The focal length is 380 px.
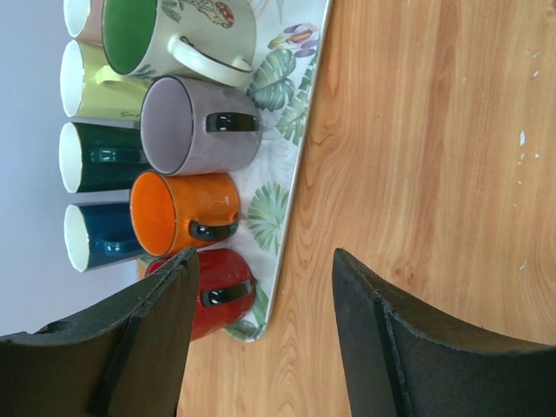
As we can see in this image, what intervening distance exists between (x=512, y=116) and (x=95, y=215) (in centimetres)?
41.0

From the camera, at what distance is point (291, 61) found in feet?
1.131

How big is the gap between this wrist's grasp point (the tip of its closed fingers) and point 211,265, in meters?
0.235

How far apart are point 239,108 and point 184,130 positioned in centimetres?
6.5

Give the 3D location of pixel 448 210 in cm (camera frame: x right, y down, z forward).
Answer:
(12.0, 0.2, 26.8)

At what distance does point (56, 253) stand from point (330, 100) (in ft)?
1.460

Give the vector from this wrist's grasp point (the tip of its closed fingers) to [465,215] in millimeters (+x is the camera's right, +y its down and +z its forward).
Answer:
(134, -14, 111)

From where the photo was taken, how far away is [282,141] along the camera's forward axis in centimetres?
35.9

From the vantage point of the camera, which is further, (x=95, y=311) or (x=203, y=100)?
(x=203, y=100)

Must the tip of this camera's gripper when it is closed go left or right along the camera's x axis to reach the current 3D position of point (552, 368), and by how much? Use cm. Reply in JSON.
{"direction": "right", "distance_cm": 3.5}

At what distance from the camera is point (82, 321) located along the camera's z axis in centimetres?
7.7

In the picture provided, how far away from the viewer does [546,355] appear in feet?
0.136

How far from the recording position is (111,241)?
1.379ft

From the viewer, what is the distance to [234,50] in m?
0.354

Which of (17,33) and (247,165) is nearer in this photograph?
(247,165)

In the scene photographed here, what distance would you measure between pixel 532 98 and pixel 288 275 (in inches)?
9.60

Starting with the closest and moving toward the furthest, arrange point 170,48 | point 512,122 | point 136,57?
point 512,122, point 170,48, point 136,57

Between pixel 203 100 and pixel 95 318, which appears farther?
pixel 203 100

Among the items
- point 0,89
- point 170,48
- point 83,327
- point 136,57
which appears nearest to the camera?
point 83,327

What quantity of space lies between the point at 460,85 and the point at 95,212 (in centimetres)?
38.7

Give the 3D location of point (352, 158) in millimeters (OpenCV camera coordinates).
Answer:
(62, -42, 317)

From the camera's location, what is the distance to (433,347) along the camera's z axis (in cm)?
6.1

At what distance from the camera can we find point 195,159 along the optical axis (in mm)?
325

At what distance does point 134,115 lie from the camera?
0.446 metres

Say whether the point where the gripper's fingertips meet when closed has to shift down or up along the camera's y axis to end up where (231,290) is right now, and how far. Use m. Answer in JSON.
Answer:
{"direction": "down", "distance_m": 0.055}

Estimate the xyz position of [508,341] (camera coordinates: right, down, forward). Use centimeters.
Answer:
(4.3, 2.5, 7.1)

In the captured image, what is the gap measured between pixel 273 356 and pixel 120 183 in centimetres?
26.8
